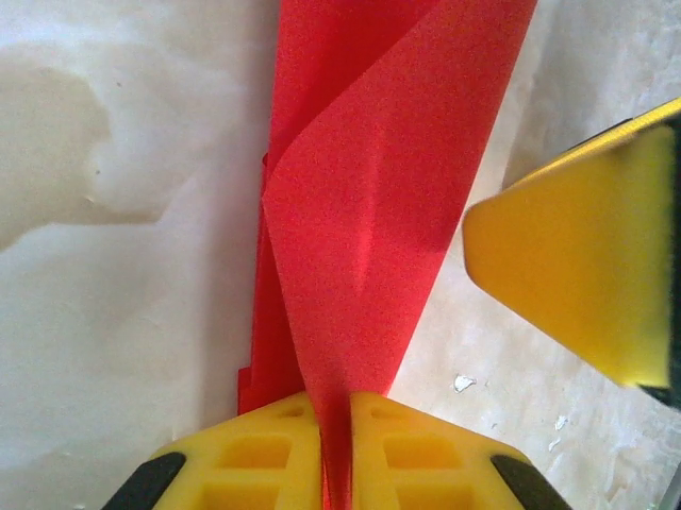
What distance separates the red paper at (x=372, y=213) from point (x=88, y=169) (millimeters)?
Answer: 58mm
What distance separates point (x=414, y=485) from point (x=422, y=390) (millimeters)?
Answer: 65mm
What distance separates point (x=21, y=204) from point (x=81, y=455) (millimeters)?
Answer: 41mm
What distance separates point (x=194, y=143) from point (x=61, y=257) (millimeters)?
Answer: 29mm
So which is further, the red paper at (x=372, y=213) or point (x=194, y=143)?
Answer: the red paper at (x=372, y=213)
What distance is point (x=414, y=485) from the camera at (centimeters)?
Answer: 5.8cm
